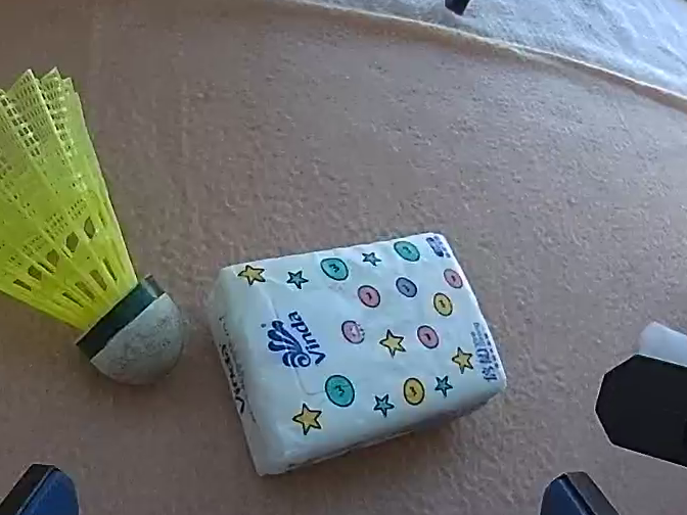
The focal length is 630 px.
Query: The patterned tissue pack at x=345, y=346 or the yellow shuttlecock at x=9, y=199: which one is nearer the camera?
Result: It's the yellow shuttlecock.
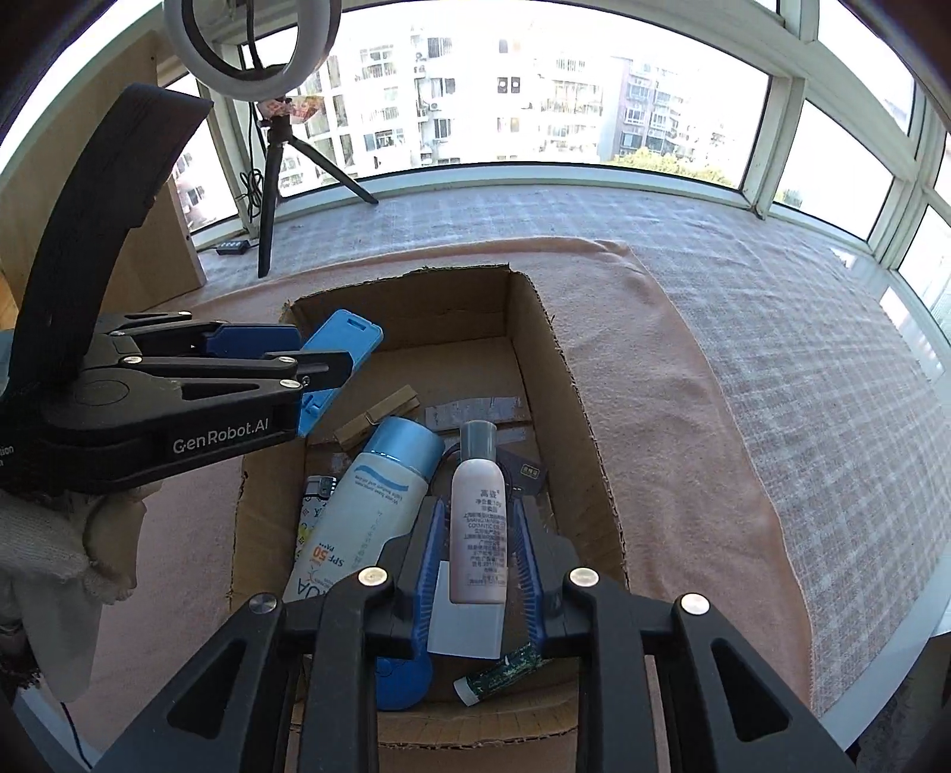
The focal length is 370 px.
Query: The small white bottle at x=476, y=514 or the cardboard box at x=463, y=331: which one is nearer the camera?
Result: It's the small white bottle.
